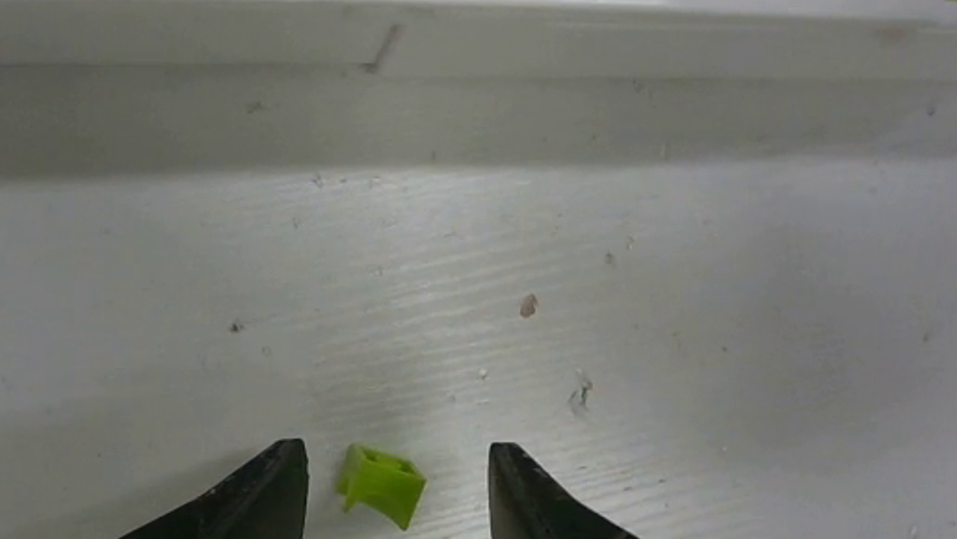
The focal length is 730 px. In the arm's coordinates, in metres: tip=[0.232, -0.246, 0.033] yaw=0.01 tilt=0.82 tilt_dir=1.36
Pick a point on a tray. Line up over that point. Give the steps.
Tray: at (396, 6)
Spot straight below the gripper: (385, 436)
Gap right in the image ≈ -0.008 m
Gap up in the image ≈ 0.074 m
Image right, in the arm's axes = (cos(yaw), sin(yaw)) = (cos(0.01), sin(0.01)) = (1.000, 0.010)
Image up, in the arm's axes = (-sin(yaw), cos(yaw)) = (-0.010, 1.000)
Move = gap right * image right + gap up * image up = -0.008 * (1.000, 0.010) + 0.074 * (-0.010, 1.000) = (-0.009, 0.074) m
Target = tip + move = (0.232, -0.246) + (-0.009, 0.074) = (0.223, -0.172) m
Length of the move = sqrt((-0.009)^2 + 0.074^2) = 0.075 m
Lined up before moving (within 0.02 m)? 0.075 >= 0.02, so no
